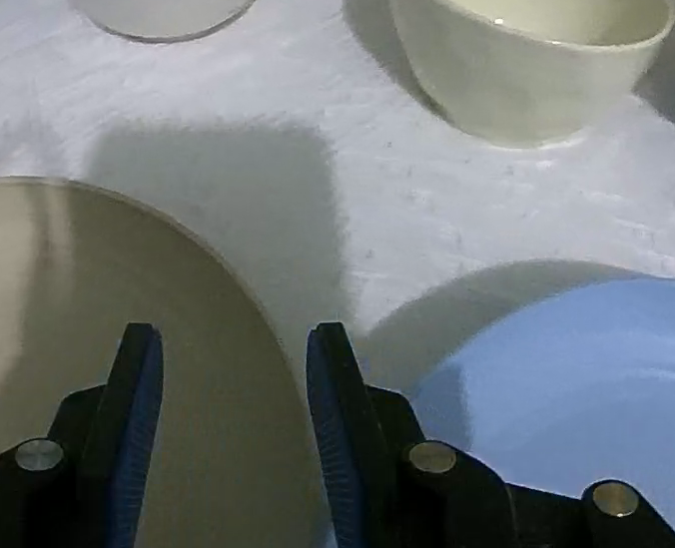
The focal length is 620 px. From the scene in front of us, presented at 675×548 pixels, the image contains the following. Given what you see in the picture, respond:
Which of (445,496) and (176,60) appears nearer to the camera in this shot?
(445,496)

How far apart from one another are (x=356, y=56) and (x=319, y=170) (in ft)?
0.244

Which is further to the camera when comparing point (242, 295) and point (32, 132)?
point (32, 132)

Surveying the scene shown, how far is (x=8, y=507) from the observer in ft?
0.213

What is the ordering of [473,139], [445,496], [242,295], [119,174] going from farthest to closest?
[473,139]
[119,174]
[242,295]
[445,496]

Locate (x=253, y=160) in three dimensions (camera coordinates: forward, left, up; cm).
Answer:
(23.1, 3.2, 4.4)

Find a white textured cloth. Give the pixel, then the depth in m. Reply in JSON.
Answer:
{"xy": [243, 165], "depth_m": 0.230}

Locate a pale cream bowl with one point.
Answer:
(525, 26)

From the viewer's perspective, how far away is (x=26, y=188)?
0.184 m

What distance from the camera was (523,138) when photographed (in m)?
0.234

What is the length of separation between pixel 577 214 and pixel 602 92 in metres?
0.047

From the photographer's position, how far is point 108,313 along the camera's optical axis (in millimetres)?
182

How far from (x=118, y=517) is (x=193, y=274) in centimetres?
10.9

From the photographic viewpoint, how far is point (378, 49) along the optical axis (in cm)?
27.6

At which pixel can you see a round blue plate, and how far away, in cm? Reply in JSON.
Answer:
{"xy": [661, 463], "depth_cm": 16.0}

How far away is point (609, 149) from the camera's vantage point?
0.246 metres

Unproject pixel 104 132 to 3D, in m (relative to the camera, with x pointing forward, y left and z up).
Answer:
(0.234, 0.095, 0.057)

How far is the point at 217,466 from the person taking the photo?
6.08 inches

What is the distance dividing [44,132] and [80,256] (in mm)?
79

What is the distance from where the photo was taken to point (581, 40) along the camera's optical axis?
26.0 cm
